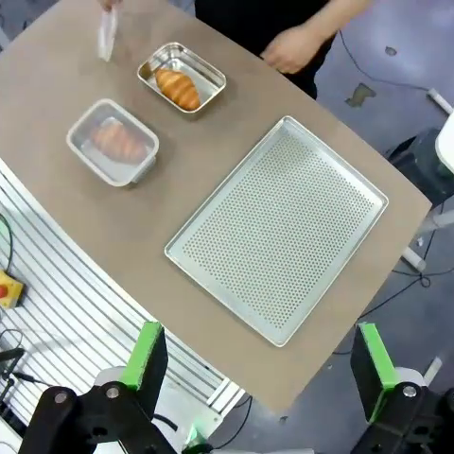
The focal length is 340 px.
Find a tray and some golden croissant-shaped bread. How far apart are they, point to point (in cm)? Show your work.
Tray: pixel (272, 236), depth ≈ 70.2 cm
Golden croissant-shaped bread: pixel (176, 85), depth ≈ 67.6 cm
Offset in the image plane ≈ 38.5 cm
Depth offset = 70.2 - 67.6 = 2.6 cm
Distance = √(offset in the image plane² + depth offset²) = √(38.5² + 2.6²) = 38.6 cm
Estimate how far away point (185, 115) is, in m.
0.717
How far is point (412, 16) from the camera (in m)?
1.982
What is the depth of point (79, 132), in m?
0.646
